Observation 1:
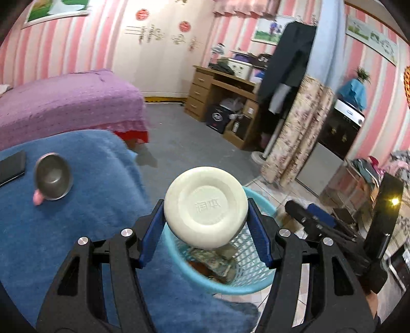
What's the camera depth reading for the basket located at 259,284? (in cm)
17.1
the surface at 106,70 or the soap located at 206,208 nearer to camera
soap located at 206,208
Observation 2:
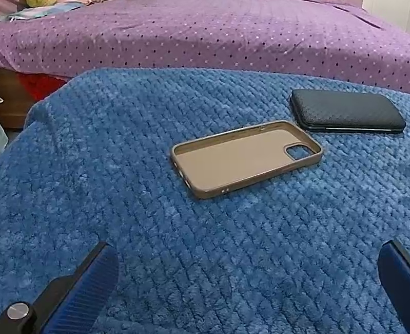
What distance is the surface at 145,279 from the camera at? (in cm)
20.1
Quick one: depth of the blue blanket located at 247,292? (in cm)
19.4
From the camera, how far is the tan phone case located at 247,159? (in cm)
30.9
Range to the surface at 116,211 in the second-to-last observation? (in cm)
21.3
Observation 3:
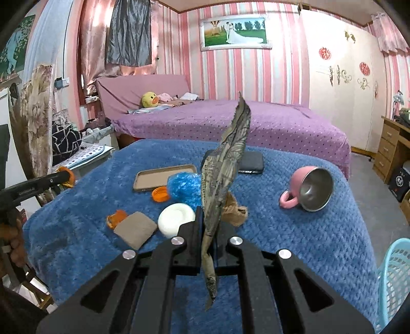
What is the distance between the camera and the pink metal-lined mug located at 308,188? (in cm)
25.0
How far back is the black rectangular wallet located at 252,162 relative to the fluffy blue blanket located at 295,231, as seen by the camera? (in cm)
16.8
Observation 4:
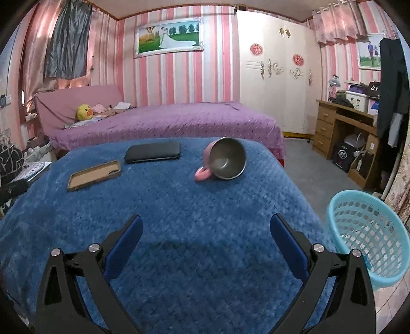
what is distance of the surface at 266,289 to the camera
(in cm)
11.8
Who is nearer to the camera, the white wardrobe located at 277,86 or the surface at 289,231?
surface at 289,231
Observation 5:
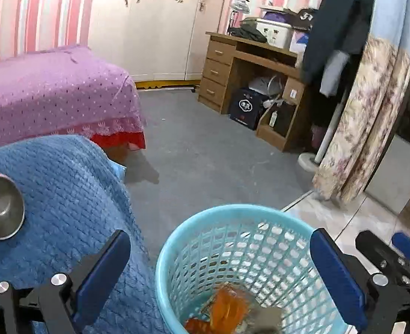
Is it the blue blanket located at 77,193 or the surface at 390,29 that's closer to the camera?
blue blanket located at 77,193
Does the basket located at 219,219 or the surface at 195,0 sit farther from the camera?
surface at 195,0
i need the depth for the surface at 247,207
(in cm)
33.2
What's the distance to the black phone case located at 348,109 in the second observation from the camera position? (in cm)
37.2
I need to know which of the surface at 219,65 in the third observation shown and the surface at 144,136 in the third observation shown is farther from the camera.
surface at 219,65 in the third observation shown
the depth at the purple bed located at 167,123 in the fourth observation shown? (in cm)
100.2
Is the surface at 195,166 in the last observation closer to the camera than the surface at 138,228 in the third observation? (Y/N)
N.
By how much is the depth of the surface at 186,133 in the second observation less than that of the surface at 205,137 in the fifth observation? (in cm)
131.8
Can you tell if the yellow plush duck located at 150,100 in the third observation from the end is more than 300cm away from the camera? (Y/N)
N.
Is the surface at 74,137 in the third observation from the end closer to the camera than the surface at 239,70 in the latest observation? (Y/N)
Y.
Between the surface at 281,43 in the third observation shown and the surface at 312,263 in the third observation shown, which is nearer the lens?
surface at 312,263 in the third observation shown
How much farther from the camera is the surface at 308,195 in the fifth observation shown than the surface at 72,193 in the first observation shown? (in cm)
106.1
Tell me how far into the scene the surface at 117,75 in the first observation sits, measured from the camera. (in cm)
169.6
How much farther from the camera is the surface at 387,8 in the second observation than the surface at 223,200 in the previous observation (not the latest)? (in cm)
162.2
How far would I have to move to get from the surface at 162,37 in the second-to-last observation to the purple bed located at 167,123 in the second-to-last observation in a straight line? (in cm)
246.0
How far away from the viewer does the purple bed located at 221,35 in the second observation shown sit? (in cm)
94.6
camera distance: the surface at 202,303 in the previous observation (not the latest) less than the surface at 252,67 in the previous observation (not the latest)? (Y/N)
Y.
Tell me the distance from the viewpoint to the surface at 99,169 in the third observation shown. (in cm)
41.5
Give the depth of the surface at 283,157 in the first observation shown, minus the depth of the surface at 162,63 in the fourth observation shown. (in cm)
-123.3
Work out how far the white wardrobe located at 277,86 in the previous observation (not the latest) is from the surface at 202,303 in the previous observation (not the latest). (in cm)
263.0
